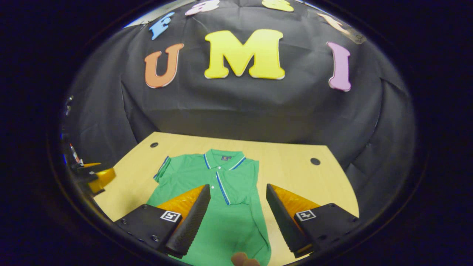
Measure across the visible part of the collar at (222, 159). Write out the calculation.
Physical size ≈ 16.7 cm
Endpoints: (204, 158), (243, 161)
Apparent size = sqrt((243 - 204)^2 + (161 - 158)^2) = 39 px
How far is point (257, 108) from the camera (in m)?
0.51
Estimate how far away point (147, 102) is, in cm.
55.8
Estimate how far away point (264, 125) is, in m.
0.56
